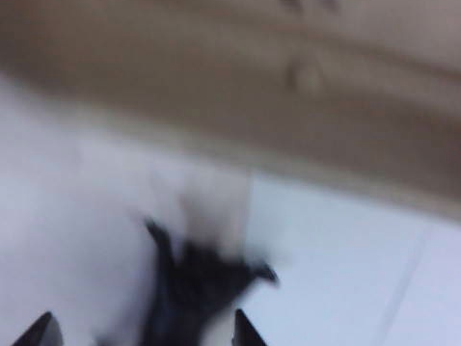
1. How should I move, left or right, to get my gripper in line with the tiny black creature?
right
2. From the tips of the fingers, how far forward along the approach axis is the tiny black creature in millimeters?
31 mm
